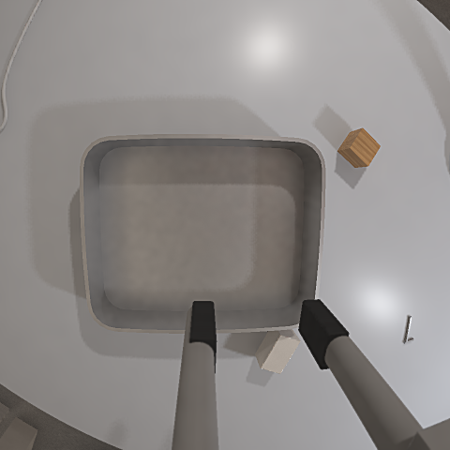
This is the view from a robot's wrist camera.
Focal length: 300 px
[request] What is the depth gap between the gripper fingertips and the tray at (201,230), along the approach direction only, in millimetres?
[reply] 162 mm.
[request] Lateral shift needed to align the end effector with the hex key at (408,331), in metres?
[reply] 0.245 m right.
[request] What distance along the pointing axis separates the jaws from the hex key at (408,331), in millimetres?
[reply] 162 mm.
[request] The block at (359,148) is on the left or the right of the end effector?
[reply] Right.
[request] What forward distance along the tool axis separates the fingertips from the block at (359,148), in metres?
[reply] 0.147 m.
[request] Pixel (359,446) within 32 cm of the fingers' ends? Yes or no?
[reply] No.
